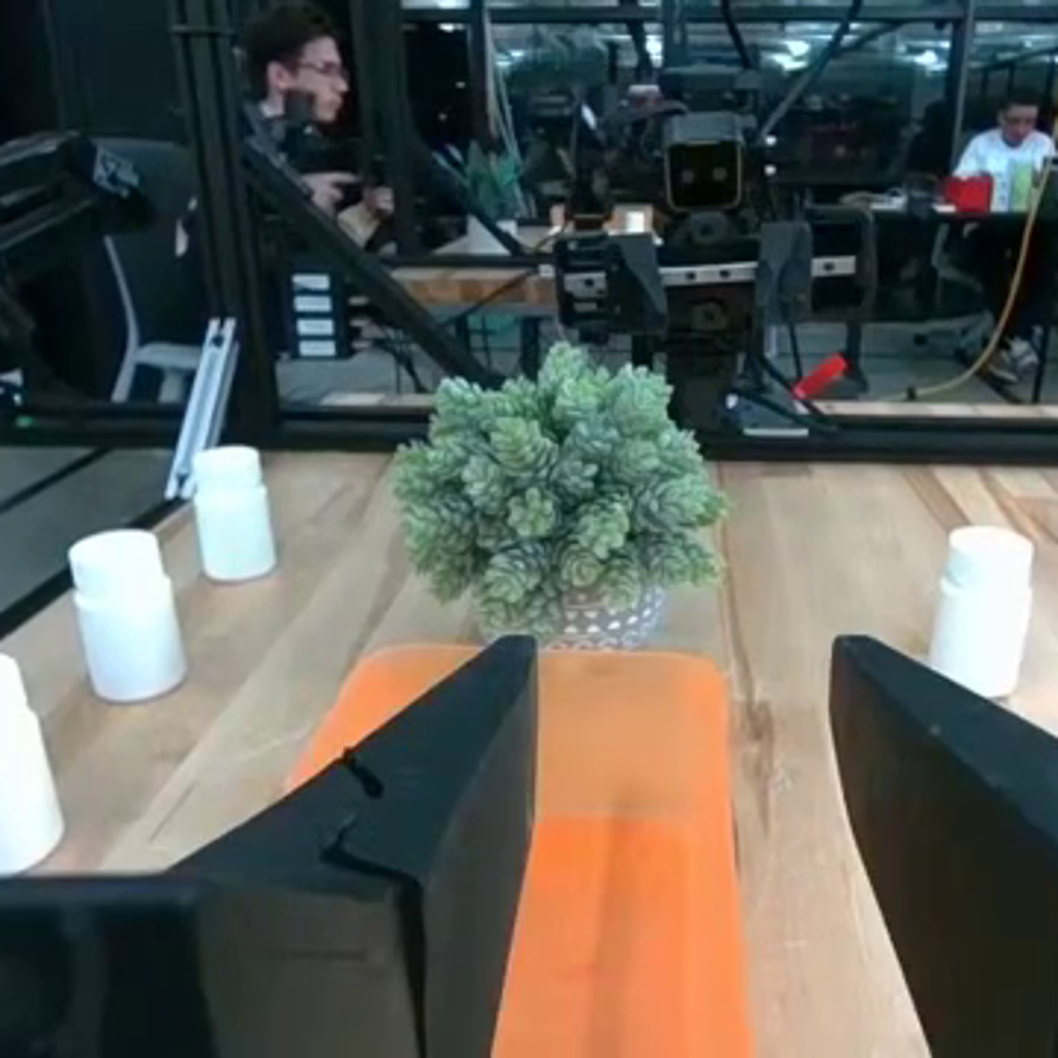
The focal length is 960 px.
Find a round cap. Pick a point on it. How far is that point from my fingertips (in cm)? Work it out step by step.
Where the fingertips would meet: pixel (706, 689), depth ≈ 10.9 cm
Round cap: pixel (988, 553), depth ≈ 42.4 cm
Forward = object depth − fingertip depth = 42.4 − 10.9 = 31.5 cm
Right of the fingertips ≈ 15.6 cm
Down from the fingertips ≈ -0.6 cm
Straight-line distance = √(forward² + right² + down²) = √(31.5² + 15.6² + (-0.6)²) = 35.2 cm
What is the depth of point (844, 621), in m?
0.51
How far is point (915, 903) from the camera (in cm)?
8.6
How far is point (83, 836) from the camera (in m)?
0.35
